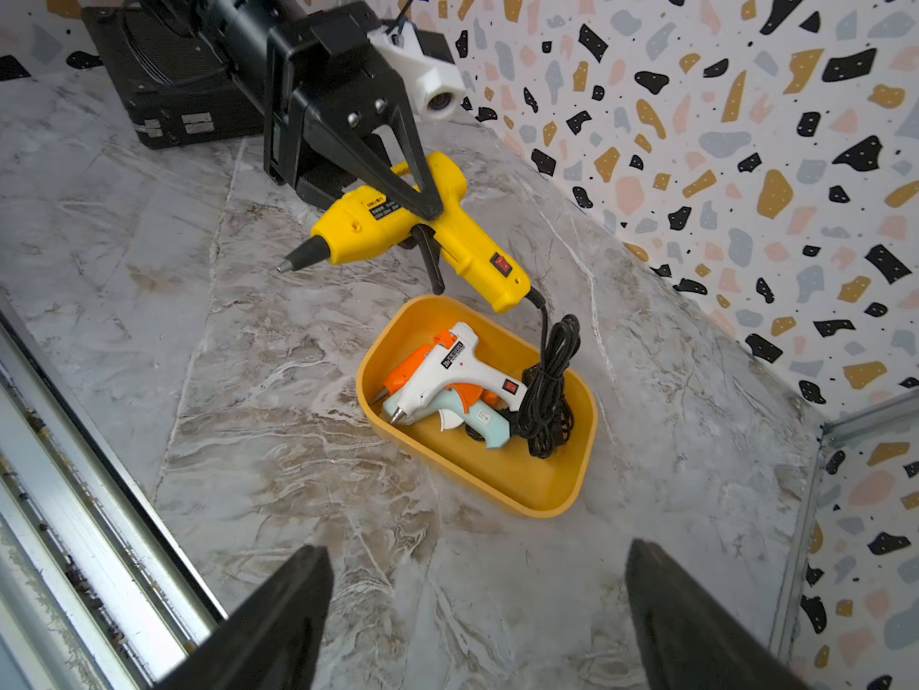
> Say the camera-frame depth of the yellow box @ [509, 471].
around 42.9 cm
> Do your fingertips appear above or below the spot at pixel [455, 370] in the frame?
below
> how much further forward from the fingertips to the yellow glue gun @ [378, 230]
around 16.3 cm
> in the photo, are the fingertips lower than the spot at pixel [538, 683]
no
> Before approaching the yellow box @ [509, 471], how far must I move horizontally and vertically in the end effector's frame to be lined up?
2.9 cm to the right; 22.3 cm down
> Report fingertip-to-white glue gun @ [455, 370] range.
around 29.2 cm
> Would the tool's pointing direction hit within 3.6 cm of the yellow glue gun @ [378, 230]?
no
